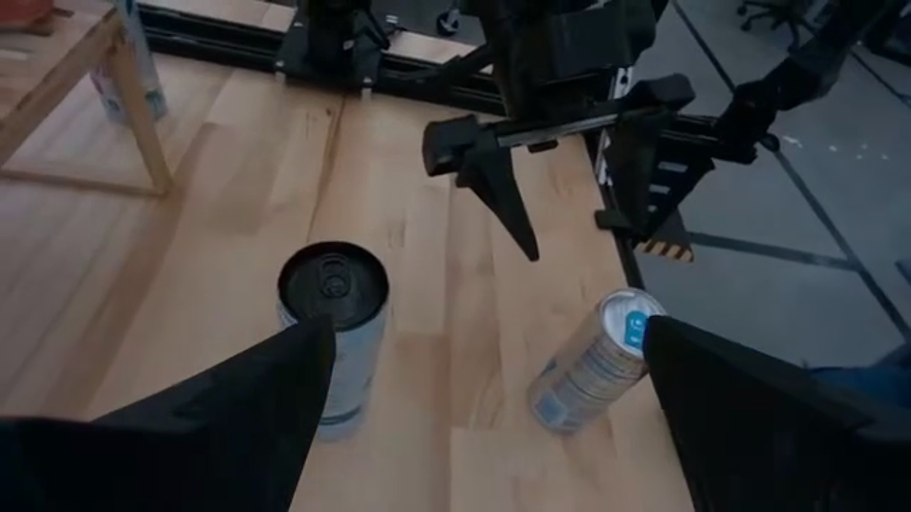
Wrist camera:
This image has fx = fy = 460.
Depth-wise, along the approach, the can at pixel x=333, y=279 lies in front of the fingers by 0.12 meters.
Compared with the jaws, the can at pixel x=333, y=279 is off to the left.
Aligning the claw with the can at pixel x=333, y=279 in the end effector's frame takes 0.07 meters to the left and 0.03 meters down.
